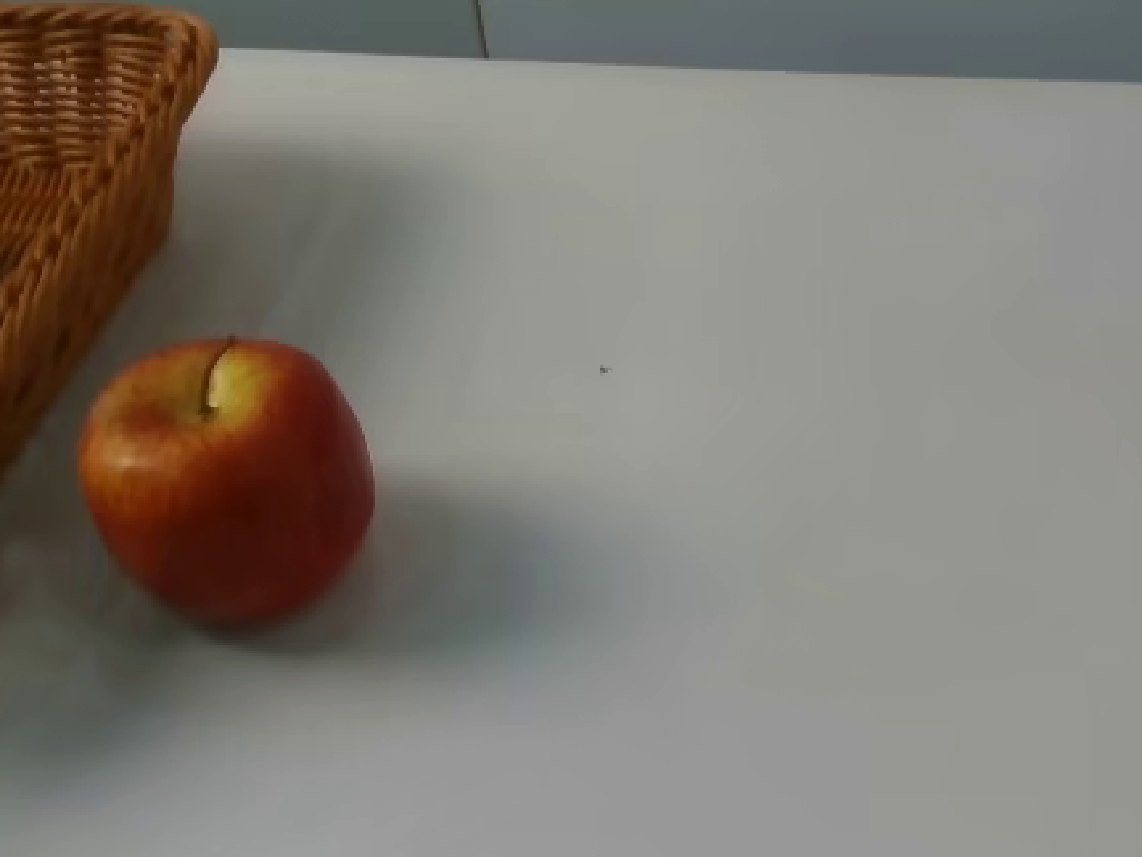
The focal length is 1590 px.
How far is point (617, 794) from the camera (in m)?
0.431
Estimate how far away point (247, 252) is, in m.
0.602
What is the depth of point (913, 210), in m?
0.602
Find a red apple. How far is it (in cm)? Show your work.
Location: (228, 477)
Opposite edges: (165, 350), (296, 613)
Span in pixels = √((296 − 165)² + (613 − 350)²) = 294 px
True span ≈ 8.4 cm
Depth = focal length × true span ÷ span in pixels = 1590 × 8.4 ÷ 294 = 45.4 cm
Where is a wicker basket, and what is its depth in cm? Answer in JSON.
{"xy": [40, 173], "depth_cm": 61.5}
